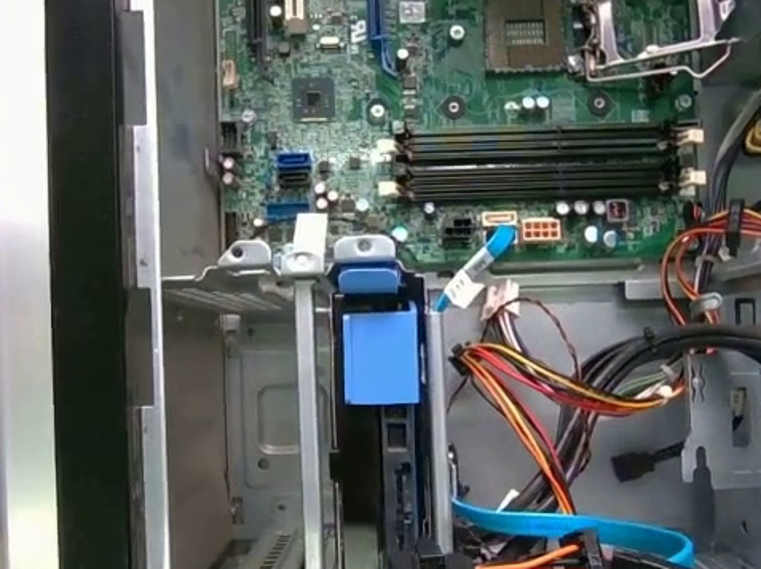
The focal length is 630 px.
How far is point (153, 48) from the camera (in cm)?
17.7
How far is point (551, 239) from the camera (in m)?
0.321
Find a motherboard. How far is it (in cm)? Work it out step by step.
Position in the image: (407, 98)
Edges: (220, 108), (696, 108)
Apparent span = 696 - 220 = 476 px
Real span ≈ 25.1 cm
Depth = focal length · real span / apparent span = 630 · 25.1 / 476 = 33.2 cm
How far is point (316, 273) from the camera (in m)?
0.183
